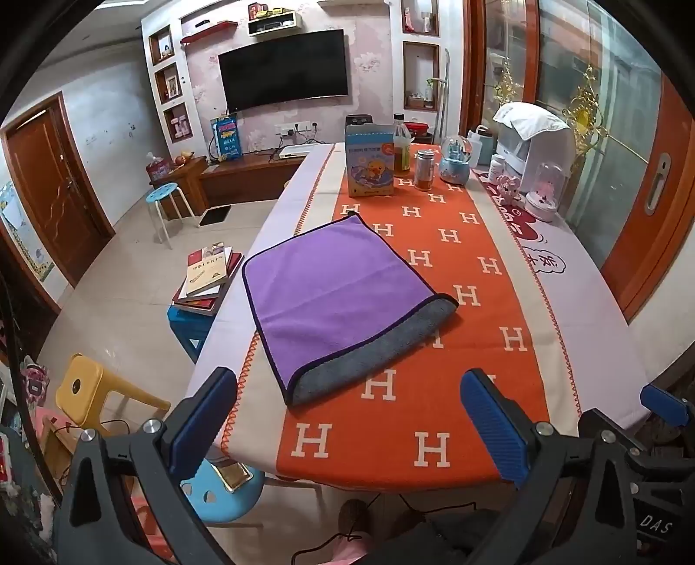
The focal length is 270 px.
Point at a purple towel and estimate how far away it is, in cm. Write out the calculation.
Location: (329, 291)
Opposite edges: (260, 340), (413, 268)
Span in the image = sqrt((413 - 260)^2 + (340 - 268)^2) = 169 px
Actual span ≈ 29.5 cm
Depth = focal length * actual span / span in the image = 270 * 29.5 / 169 = 47.1 cm
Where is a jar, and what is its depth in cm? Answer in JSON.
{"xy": [423, 169], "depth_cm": 65.4}
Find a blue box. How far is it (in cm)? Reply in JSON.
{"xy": [370, 161], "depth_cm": 60.9}
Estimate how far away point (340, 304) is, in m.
0.437
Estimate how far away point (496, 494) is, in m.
0.726
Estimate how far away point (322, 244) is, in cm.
54.7
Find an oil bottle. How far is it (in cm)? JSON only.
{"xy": [402, 143], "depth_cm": 68.3}
